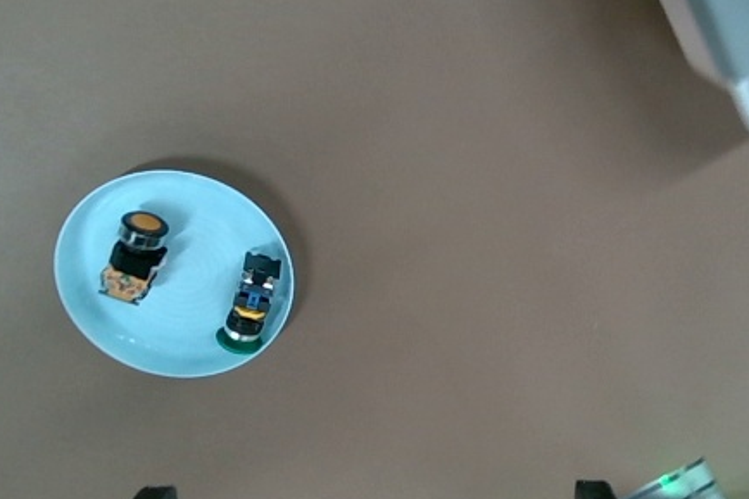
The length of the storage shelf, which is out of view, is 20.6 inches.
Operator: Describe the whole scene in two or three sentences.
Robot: A round light blue plate sits on a plain brownish surface, holding two small push-button switches, one with an orange top and one with a green top. Dark tips show at the bottom edge, along with part of a device with a green glow at the bottom right. A pale, blurry object reaches into the top right corner.
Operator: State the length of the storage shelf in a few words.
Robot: 20.6 inches
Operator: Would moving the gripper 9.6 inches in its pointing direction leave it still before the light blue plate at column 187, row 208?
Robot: Yes.
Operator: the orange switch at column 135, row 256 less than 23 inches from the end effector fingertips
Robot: Yes.
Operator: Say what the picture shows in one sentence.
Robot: The picture shows two push-button switches on a light blue plate, seen from above on a brownish surface.
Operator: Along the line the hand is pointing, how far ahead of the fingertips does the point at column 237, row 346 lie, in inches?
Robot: 15.0
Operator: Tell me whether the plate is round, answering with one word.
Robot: Yes
